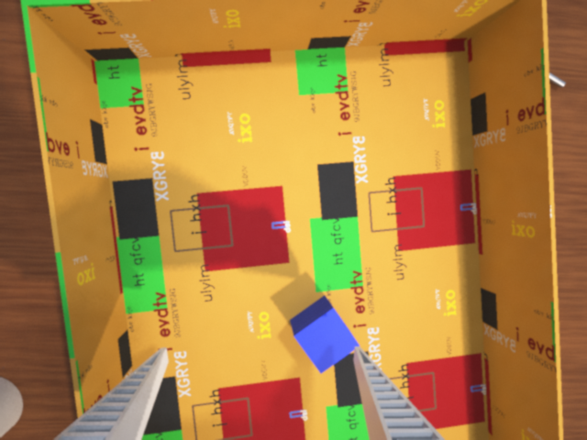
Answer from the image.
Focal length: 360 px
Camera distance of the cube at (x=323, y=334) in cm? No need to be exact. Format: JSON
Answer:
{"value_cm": 20}
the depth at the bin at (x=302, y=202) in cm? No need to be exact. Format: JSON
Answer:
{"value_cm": 22}
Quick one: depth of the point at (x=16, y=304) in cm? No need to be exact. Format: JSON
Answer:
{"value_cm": 21}
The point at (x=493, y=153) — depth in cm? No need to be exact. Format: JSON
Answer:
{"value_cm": 21}
